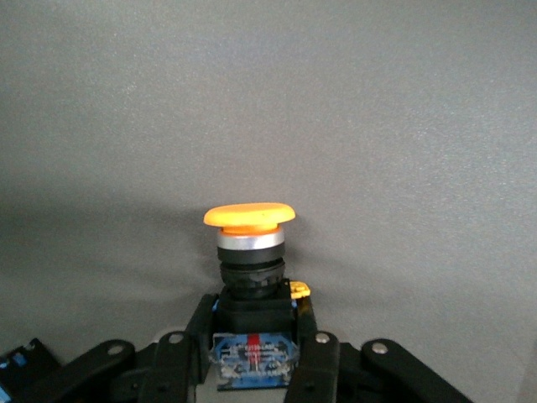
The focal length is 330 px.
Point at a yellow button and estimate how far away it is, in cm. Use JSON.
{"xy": [250, 218], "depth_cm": 13.0}
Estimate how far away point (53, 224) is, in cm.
16.0
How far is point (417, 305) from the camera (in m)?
0.17
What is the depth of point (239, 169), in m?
0.16
